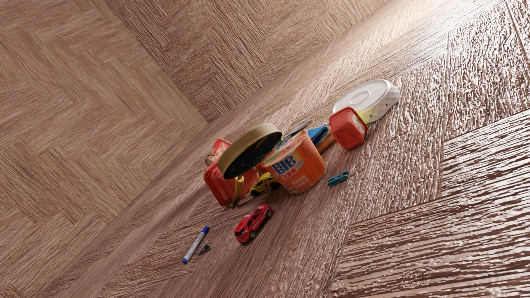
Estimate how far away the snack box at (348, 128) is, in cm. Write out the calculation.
Edges: (336, 111), (359, 145)
Actual span ≈ 10.5 cm
Apparent span = sqrt((359 - 336)^2 + (145 - 111)^2) = 41 px
Focal length ≈ 380 px
Depth = focal length * actual span / apparent span = 380 * 10.5 / 41 = 97.3 cm
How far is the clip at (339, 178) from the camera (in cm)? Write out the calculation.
Edges: (327, 185), (349, 173)
Actual span ≈ 5.7 cm
Apparent span = sqrt((349 - 327)^2 + (185 - 173)^2) = 25 px
Depth = focal length * actual span / apparent span = 380 * 5.7 / 25 = 86.6 cm
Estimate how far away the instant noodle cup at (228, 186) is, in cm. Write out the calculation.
Edges: (215, 198), (256, 172)
Actual span ≈ 16.0 cm
Apparent span = sqrt((256 - 215)^2 + (198 - 172)^2) = 49 px
Depth = focal length * actual span / apparent span = 380 * 16.0 / 49 = 124.1 cm
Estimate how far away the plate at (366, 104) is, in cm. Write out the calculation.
Edges: (334, 113), (388, 80)
Actual span ≈ 18.1 cm
Apparent span = sqrt((388 - 334)^2 + (113 - 80)^2) = 63 px
Depth = focal length * actual span / apparent span = 380 * 18.1 / 63 = 109.2 cm
